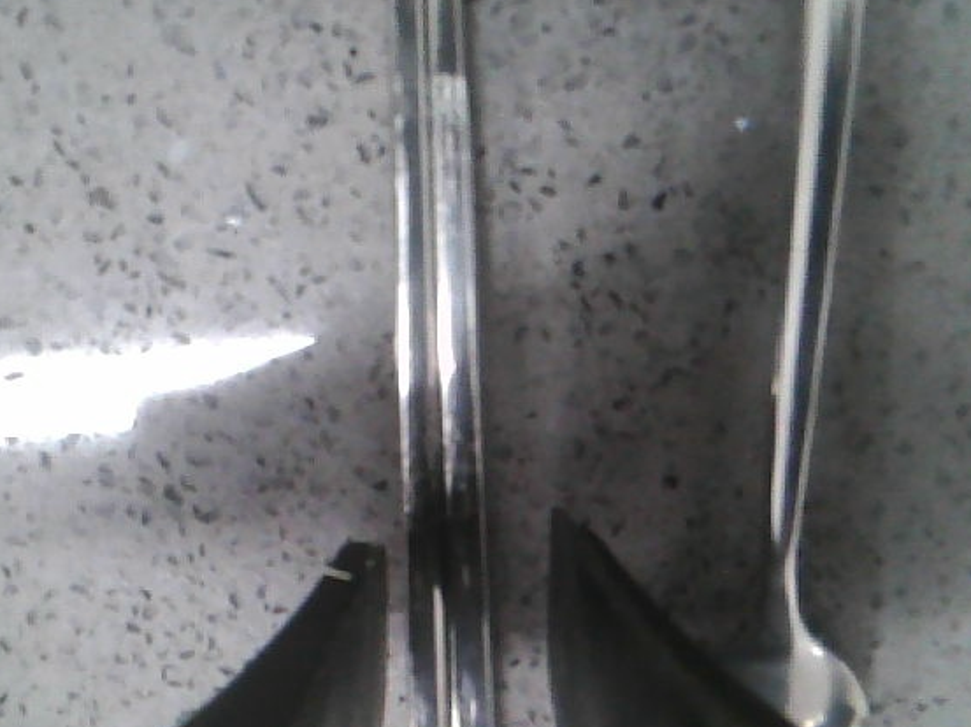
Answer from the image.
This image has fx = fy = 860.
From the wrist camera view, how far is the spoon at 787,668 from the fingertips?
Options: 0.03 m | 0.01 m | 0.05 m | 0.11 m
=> 0.05 m
